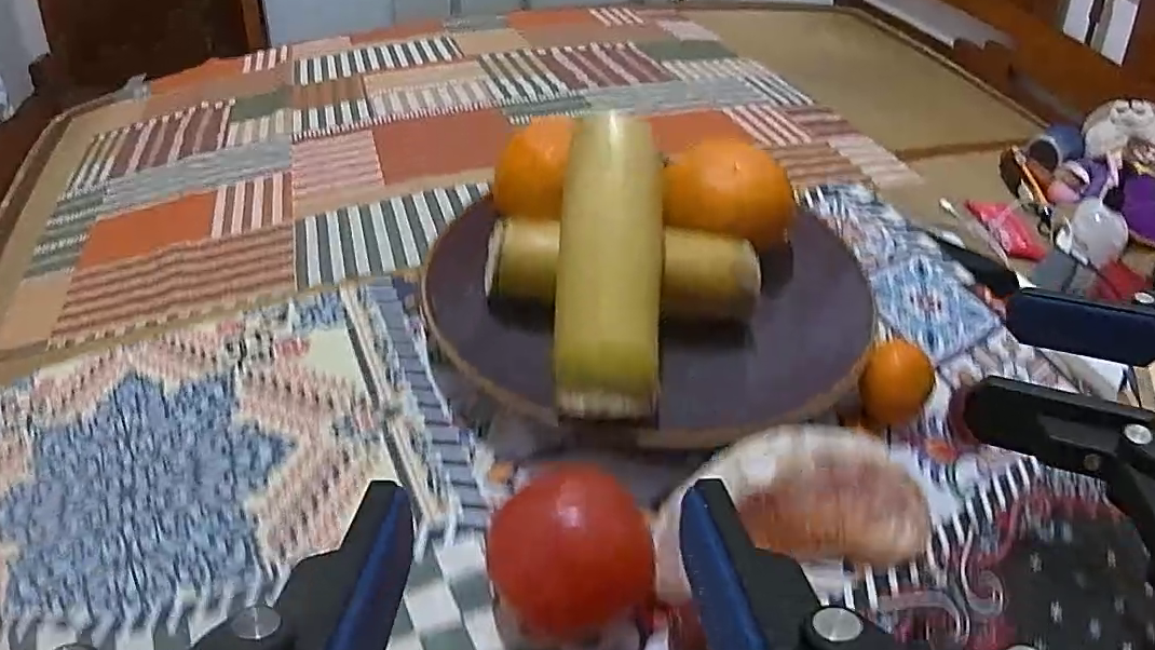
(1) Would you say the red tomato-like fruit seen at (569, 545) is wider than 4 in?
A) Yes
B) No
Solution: B)
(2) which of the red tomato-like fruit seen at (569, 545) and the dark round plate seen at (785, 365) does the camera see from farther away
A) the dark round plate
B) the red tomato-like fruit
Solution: A)
